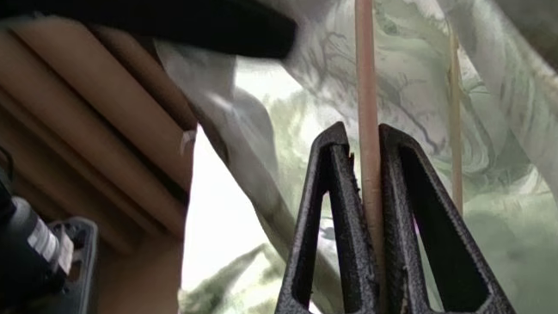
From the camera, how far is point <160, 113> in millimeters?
roughly 1306 mm

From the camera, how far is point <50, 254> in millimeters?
roughly 632 mm

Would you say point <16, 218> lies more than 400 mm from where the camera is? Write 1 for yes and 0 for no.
1

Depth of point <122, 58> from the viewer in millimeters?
roughly 1233 mm

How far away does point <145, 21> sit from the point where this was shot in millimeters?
roughly 136 mm

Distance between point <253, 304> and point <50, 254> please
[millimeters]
roughly 277 mm

